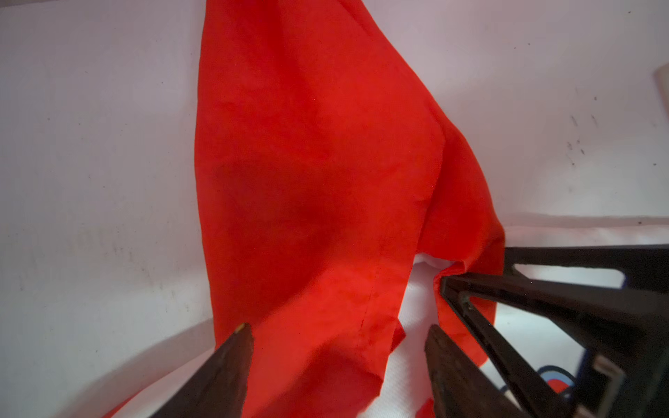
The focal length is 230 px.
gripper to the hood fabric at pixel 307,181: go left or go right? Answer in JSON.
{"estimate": "left"}
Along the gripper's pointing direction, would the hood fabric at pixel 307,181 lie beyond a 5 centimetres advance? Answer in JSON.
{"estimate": true}
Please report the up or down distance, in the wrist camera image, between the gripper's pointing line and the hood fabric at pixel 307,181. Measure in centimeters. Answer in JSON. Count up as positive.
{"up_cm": 3.2}
